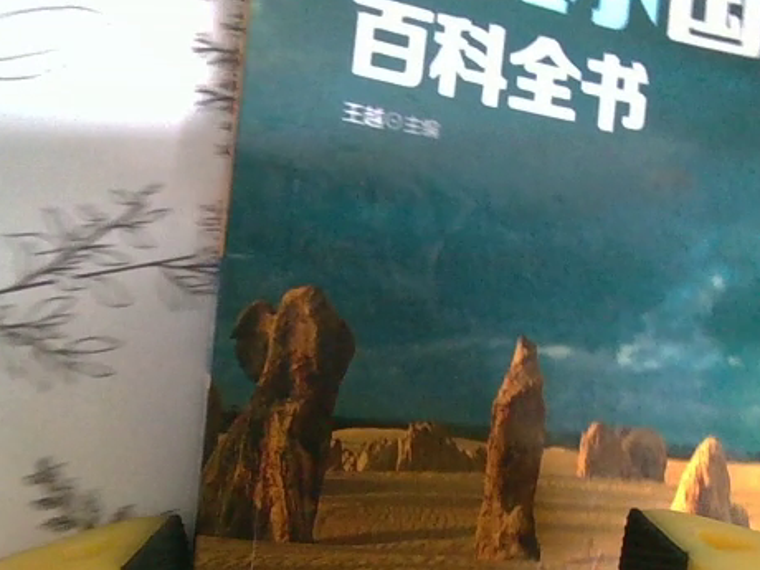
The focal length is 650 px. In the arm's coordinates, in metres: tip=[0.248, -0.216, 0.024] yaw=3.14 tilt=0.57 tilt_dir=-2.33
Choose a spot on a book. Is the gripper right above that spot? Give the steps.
Book: at (557, 323)
Going straight down, the gripper lands at: (408, 541)
Error right in the image ≈ 0.025 m
Error up in the image ≈ 0.031 m
Image right, in the arm's axes = (cos(yaw), sin(yaw)) = (cos(3.14), sin(3.14)) = (-1.000, 0.002)
Image up, in the arm's axes = (-sin(yaw), cos(yaw)) = (-0.002, -1.000)
Move = error right × image right + error up × image up = 0.025 × (-1.000, 0.002) + 0.031 × (-0.002, -1.000) = (-0.025, -0.031) m
Goal = tip + move = (0.248, -0.216) + (-0.025, -0.031) = (0.223, -0.247) m
Length of the move = √((-0.025)² + (-0.031)²) = 0.040 m
Lined up (within 0.02 m)? 0.040 ≥ 0.02, so no
